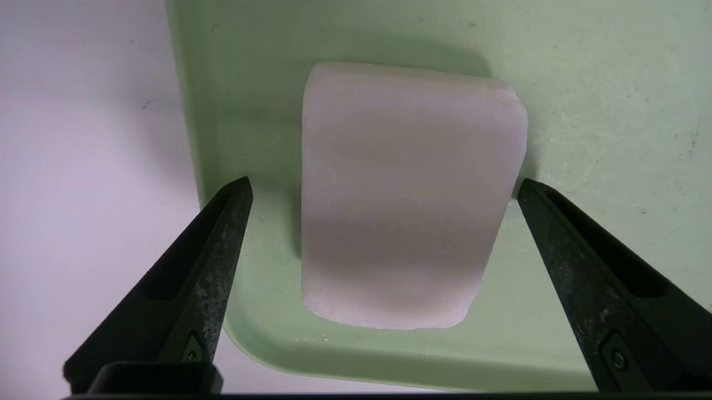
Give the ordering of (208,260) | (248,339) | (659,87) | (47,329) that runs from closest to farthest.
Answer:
(208,260) → (659,87) → (248,339) → (47,329)

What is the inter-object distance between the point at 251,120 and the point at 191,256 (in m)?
0.05

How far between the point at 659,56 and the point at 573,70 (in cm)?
2.3

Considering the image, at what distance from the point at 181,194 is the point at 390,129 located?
3.61 inches

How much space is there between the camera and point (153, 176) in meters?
0.14

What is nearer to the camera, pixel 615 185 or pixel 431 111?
pixel 431 111

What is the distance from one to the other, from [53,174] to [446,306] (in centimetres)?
15.7

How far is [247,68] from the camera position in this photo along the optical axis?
112 millimetres

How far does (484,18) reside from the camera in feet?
0.33

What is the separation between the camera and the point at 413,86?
0.09m

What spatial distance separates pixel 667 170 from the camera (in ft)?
0.39

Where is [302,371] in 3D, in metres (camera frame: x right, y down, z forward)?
(-0.025, 0.080, 0.169)

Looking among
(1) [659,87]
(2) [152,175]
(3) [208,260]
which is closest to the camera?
(3) [208,260]

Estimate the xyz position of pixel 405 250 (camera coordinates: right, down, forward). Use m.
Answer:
(0.015, 0.015, 0.109)

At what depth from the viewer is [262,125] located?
0.12 metres

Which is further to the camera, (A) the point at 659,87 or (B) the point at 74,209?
(B) the point at 74,209

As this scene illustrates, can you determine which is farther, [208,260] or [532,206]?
[532,206]

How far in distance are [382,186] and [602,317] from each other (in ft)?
0.20

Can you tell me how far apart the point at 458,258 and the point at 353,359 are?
0.09 m

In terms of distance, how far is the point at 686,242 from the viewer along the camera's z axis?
0.13 m

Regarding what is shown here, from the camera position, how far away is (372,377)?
170mm

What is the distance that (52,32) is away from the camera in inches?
4.43

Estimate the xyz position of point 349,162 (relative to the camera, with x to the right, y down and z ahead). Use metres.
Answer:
(-0.002, -0.011, 0.096)
